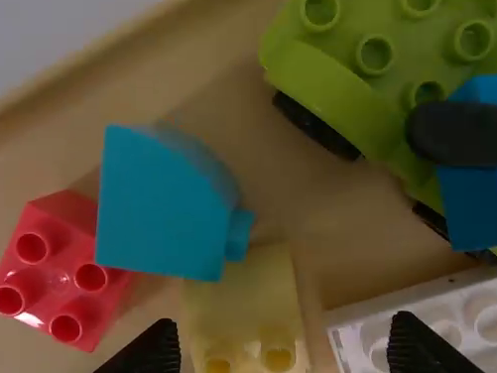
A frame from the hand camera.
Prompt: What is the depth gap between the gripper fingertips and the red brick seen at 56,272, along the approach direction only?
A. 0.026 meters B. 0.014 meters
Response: B. 0.014 meters

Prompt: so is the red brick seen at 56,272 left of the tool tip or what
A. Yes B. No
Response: A. Yes

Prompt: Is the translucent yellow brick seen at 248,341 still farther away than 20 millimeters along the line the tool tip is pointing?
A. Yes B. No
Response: B. No

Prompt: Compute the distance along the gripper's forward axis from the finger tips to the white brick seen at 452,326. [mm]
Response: 18 millimeters

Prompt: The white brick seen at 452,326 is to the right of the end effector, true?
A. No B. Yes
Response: B. Yes

